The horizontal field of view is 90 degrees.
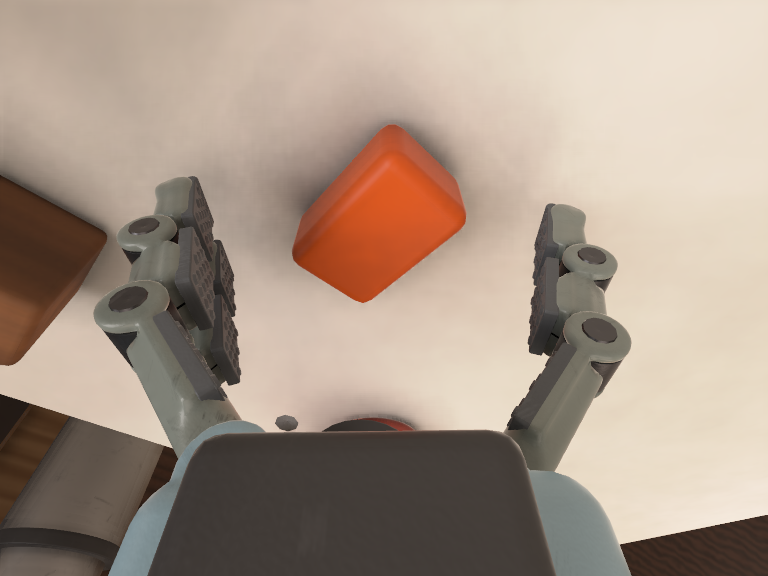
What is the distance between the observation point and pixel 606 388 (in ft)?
0.86

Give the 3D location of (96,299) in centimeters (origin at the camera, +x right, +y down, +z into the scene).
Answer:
(-15.1, 0.6, 20.4)

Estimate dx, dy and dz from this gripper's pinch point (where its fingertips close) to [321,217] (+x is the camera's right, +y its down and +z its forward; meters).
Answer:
(-0.020, -0.003, -0.006)

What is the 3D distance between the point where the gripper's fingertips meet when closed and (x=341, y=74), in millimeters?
53

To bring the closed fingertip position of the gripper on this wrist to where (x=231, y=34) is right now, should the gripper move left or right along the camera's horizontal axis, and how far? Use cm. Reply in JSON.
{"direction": "left", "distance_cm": 4.6}

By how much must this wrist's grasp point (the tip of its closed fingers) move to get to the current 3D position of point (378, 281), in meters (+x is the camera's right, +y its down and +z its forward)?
(0.000, 0.020, 0.008)

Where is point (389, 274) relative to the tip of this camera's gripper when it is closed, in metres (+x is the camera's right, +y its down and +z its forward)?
(0.004, 0.017, 0.005)

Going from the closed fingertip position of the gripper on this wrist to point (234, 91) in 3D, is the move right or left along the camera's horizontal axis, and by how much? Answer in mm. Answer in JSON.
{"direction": "left", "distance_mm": 50}

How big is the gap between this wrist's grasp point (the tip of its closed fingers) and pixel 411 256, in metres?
0.02

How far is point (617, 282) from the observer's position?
19.6cm

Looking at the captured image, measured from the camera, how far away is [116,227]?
6.80 inches

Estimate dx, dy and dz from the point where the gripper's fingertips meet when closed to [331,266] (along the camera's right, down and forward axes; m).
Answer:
(-0.018, 0.014, 0.002)

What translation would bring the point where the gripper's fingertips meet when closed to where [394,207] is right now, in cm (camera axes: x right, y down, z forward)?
(0.6, -0.4, -1.5)

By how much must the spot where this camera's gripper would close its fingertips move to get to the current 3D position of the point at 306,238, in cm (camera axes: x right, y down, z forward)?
(-2.6, 0.4, -0.3)

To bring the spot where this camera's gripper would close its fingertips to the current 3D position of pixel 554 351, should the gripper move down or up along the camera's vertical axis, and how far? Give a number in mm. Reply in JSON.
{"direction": "down", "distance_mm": 39}

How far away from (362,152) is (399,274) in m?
0.05

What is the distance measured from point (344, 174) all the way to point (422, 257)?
42mm

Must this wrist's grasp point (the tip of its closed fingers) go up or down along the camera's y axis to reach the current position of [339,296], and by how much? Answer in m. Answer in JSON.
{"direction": "down", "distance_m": 0.027}

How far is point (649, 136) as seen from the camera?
145 millimetres

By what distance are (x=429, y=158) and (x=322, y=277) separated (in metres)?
0.06
